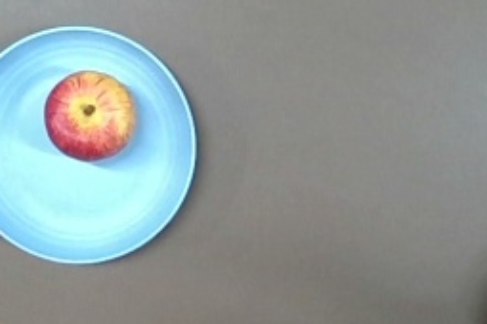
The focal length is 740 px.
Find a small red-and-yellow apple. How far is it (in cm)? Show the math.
Location: (90, 105)
Endpoints: (44, 115), (134, 115)
Span in the image = 134 - 44 = 90 px
True span ~ 7.0 cm
Distance from the camera = focal length * true span / span in the image = 740 * 7.0 / 90 = 57.6 cm
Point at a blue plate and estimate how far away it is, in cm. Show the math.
Location: (69, 210)
Endpoints: (77, 27), (77, 262)
Span in the image = 262 - 27 = 235 px
True span ~ 19.8 cm
Distance from the camera = focal length * true span / span in the image = 740 * 19.8 / 235 = 62.3 cm
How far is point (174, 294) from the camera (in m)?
0.652
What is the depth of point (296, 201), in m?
0.642
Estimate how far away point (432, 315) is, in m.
0.651
